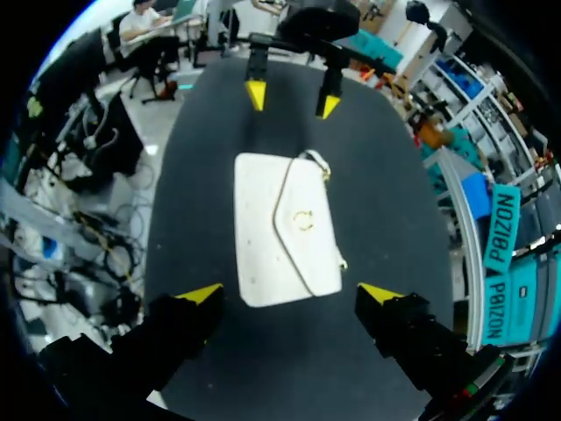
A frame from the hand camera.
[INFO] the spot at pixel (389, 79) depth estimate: 227.1 cm
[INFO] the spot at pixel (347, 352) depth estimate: 23.9 cm
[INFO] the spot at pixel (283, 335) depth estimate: 23.1 cm
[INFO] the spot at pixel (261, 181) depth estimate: 23.8 cm
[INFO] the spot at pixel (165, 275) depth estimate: 21.7 cm
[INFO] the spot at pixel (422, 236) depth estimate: 36.2 cm
